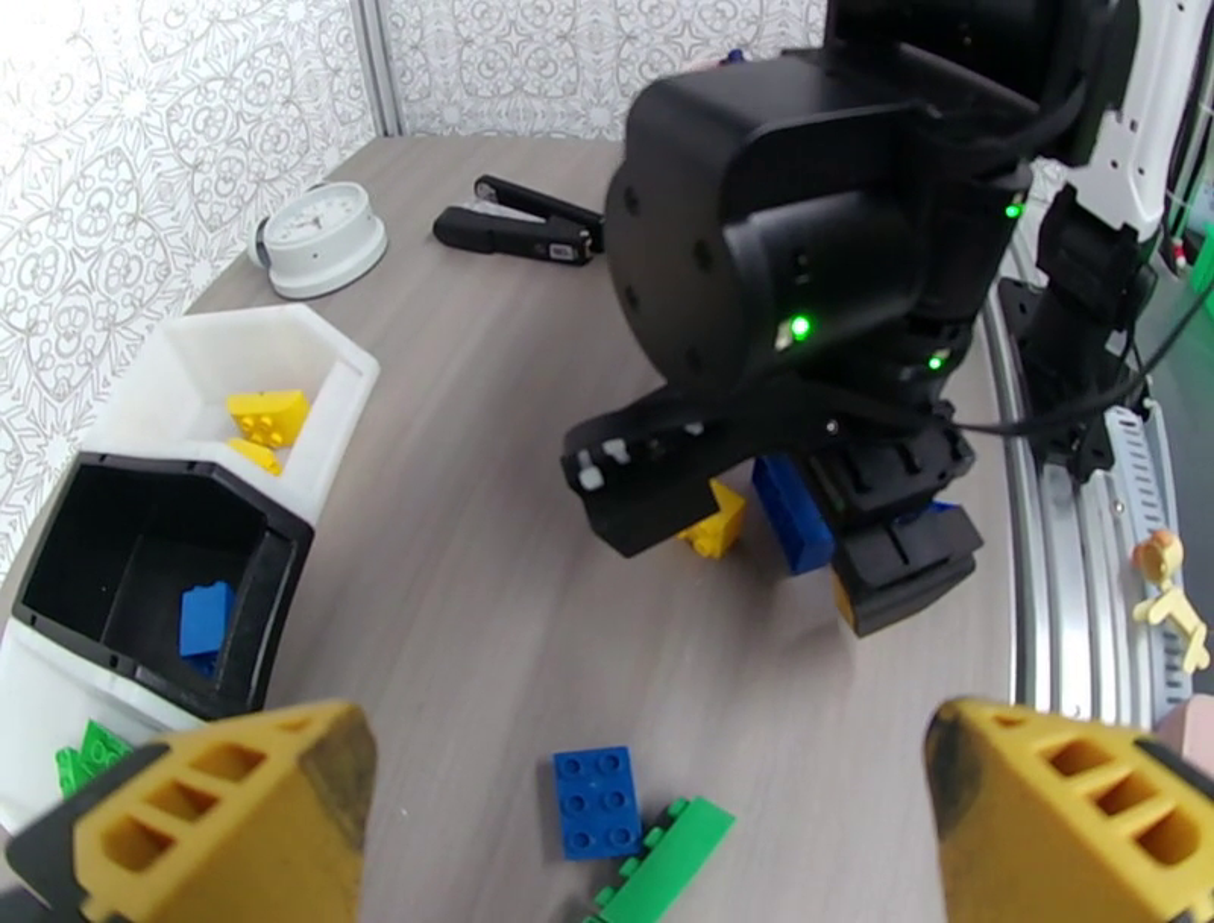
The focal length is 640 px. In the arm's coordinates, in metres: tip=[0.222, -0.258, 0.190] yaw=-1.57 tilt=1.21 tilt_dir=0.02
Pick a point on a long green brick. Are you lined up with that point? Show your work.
Long green brick: pixel (654, 879)
Going straight down, the gripper lands at: (657, 839)
Offset right in the picture ≈ -0.001 m
Offset up in the picture ≈ -0.017 m
Picture right, in the arm's axes = (cos(yaw), sin(yaw)) = (cos(-1.57), sin(-1.57)) = (0.001, -1.000)
Picture up, in the arm's axes = (-sin(yaw), cos(yaw)) = (1.000, 0.001)
Move = offset right * picture right + offset up * picture up = -0.001 * (0.001, -1.000) + (-0.017) * (1.000, 0.001) = (-0.017, 0.001) m
New position = tip + move = (0.222, -0.258) + (-0.017, 0.001) = (0.205, -0.257) m
Length of the move = sqrt((-0.017)^2 + 0.001^2) = 0.017 m
Lined up (within 0.02 m)? 0.017 < 0.02, so yes
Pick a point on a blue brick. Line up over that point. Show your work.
Blue brick: pixel (597, 793)
Going straight down, the gripper lands at: (657, 839)
Offset right in the picture ≈ -0.024 m
Offset up in the picture ≈ 0.021 m
Picture right, in the arm's axes = (cos(yaw), sin(yaw)) = (cos(-1.57), sin(-1.57)) = (0.001, -1.000)
Picture up, in the arm's axes = (-sin(yaw), cos(yaw)) = (1.000, 0.001)
Move = offset right * picture right + offset up * picture up = -0.024 * (0.001, -1.000) + 0.021 * (1.000, 0.001) = (0.021, 0.024) m
New position = tip + move = (0.222, -0.258) + (0.021, 0.024) = (0.243, -0.234) m
Length of the move = sqrt(0.021^2 + 0.024^2) = 0.032 m
Lined up before moving (within 0.02 m)? 0.032 >= 0.02, so no
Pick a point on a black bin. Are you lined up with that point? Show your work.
Black bin: pixel (141, 530)
Going straight down, the gripper lands at: (657, 839)
Offset right in the picture ≈ -0.339 m
Offset up in the picture ≈ 0.143 m
Picture right, in the arm's axes = (cos(yaw), sin(yaw)) = (cos(-1.57), sin(-1.57)) = (0.001, -1.000)
Picture up, in the arm's axes = (-sin(yaw), cos(yaw)) = (1.000, 0.001)
Move = offset right * picture right + offset up * picture up = -0.339 * (0.001, -1.000) + 0.143 * (1.000, 0.001) = (0.143, 0.339) m
New position = tip + move = (0.222, -0.258) + (0.143, 0.339) = (0.365, 0.081) m
Length of the move = sqrt(0.143^2 + 0.339^2) = 0.368 m
Lined up (within 0.02 m)? 0.368 >= 0.02, so no
